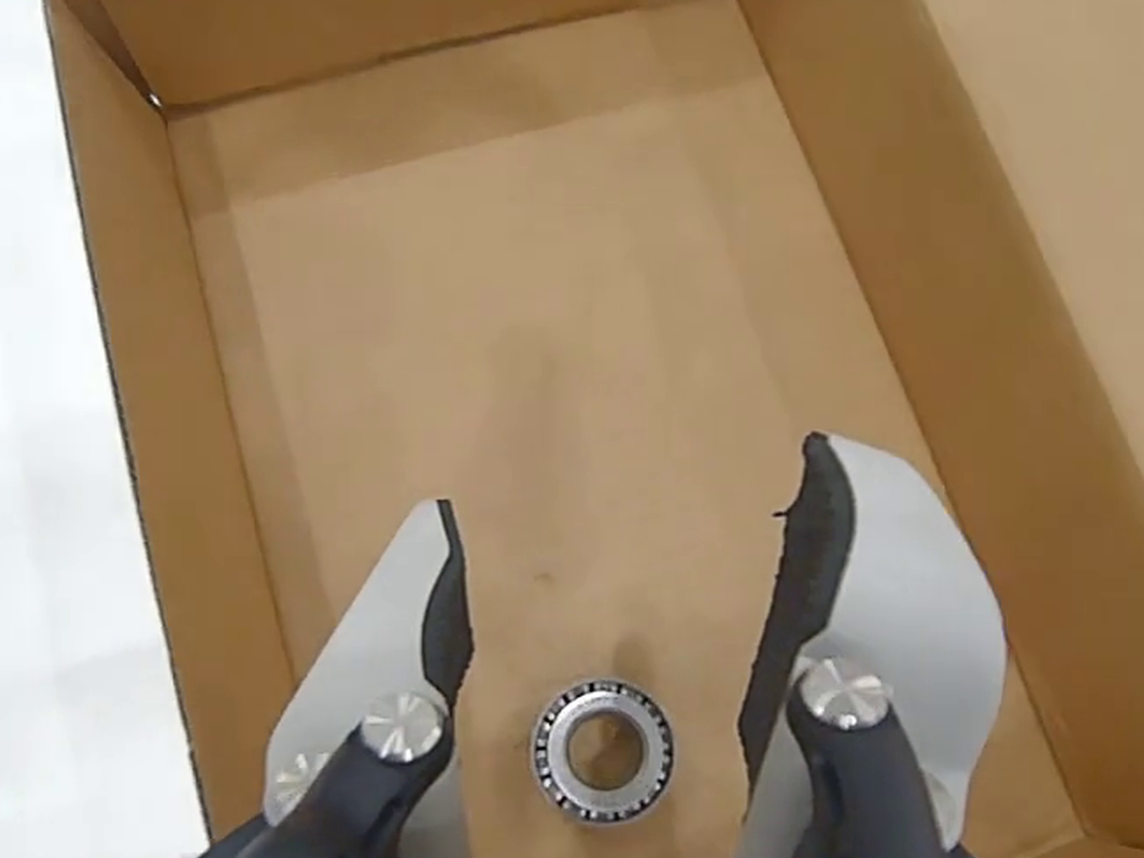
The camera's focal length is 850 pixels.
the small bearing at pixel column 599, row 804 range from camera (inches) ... 8.3
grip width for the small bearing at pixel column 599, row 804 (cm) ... 3.6
